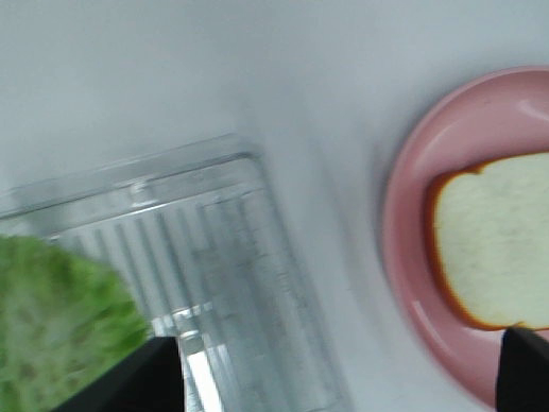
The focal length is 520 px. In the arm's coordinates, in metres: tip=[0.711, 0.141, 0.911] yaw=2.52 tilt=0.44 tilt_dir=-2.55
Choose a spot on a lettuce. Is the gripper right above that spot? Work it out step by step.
Lettuce: pixel (71, 321)
Where the gripper would land: (278, 300)
Offset right in the picture ≈ -0.105 m
Offset up in the picture ≈ -0.009 m
Picture right, in the arm's axes = (cos(yaw), sin(yaw)) = (cos(2.52), sin(2.52)) = (-0.813, 0.582)
Picture up, in the arm's axes = (-sin(yaw), cos(yaw)) = (-0.582, -0.813)
Move = offset right × picture right + offset up × picture up = -0.105 × (-0.813, 0.582) + (-0.009) × (-0.582, -0.813) = (0.091, -0.054) m
New position = tip + move = (0.711, 0.141) + (0.091, -0.054) = (0.802, 0.087) m
Length of the move = √(0.091² + (-0.054)²) = 0.106 m
Lined up (within 0.02 m)? 0.106 ≥ 0.02, so no
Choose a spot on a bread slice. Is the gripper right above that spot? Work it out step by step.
Bread slice: pixel (536, 241)
Where the gripper would land: (278, 300)
Offset right in the picture ≈ 0.144 m
Offset up in the picture ≈ 0.036 m
Picture right, in the arm's axes = (cos(yaw), sin(yaw)) = (cos(2.52), sin(2.52)) = (-0.813, 0.582)
Picture up, in the arm's axes = (-sin(yaw), cos(yaw)) = (-0.582, -0.813)
Move = offset right × picture right + offset up × picture up = 0.144 × (-0.813, 0.582) + 0.036 × (-0.582, -0.813) = (-0.138, 0.055) m
New position = tip + move = (0.711, 0.141) + (-0.138, 0.055) = (0.573, 0.196) m
Length of the move = √((-0.138)² + 0.055²) = 0.149 m
Lined up (within 0.02 m)? 0.149 ≥ 0.02, so no
